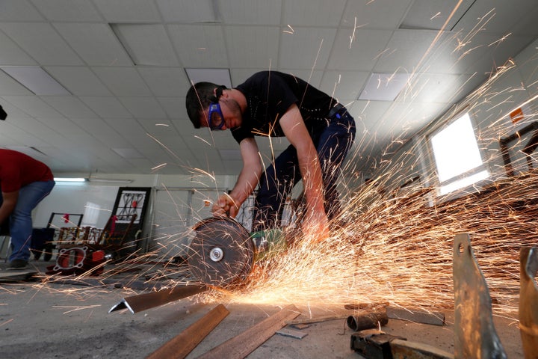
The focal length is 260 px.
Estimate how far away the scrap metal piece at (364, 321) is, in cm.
88.3
